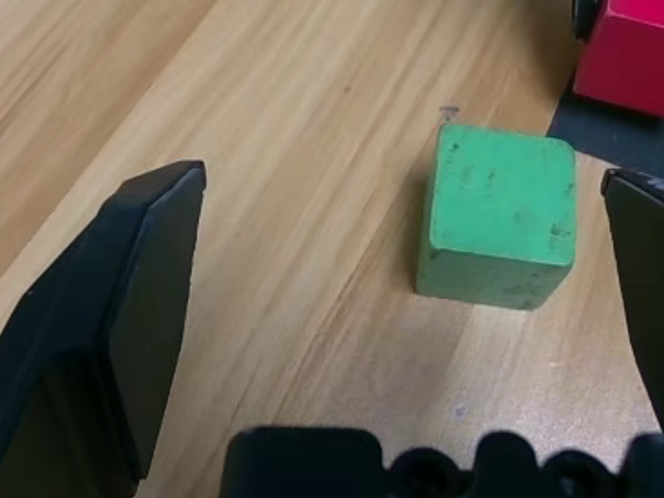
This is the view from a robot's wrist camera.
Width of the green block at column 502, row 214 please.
approx. 0.041 m
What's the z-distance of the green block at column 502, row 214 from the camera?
approx. 0.196 m
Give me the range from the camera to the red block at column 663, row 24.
approx. 0.213 m
